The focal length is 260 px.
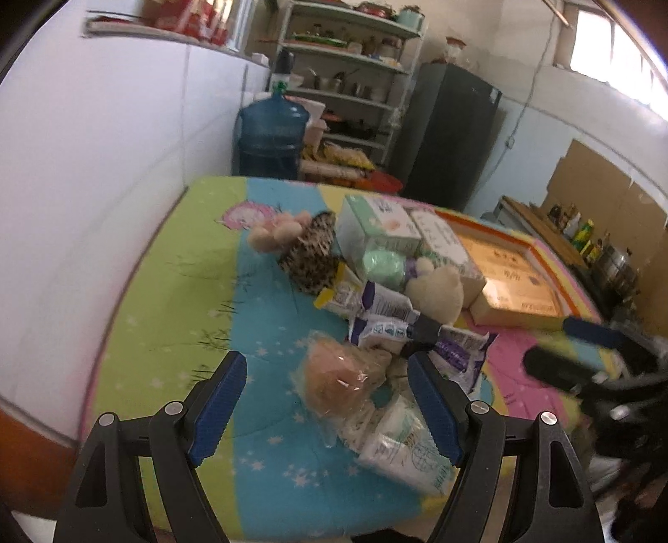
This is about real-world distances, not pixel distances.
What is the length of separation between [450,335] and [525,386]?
173 millimetres

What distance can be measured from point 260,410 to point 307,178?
3.339 feet

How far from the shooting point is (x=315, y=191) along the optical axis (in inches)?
17.61

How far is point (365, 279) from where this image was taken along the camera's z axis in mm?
231

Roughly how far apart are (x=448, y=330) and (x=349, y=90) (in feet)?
7.498

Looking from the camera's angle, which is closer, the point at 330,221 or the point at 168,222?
the point at 330,221

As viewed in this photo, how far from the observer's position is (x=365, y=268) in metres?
0.230

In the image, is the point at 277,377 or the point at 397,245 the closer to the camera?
the point at 277,377

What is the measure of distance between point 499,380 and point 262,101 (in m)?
1.053

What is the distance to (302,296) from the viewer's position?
0.260 meters

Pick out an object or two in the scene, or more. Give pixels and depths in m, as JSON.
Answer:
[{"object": "tissue packs", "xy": [407, 443], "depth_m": 0.141}, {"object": "bagged sponge", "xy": [338, 381], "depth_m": 0.150}]

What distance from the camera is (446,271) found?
20.3 cm

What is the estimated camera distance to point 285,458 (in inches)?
5.66

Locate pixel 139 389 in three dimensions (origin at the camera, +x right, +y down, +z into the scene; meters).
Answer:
(-0.156, 0.091, 0.148)

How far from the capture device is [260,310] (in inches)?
9.31

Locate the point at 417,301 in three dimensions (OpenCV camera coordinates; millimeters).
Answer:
(75, 26, 223)

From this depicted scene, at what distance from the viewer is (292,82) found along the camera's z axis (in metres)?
1.522

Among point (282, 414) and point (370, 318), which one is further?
point (370, 318)
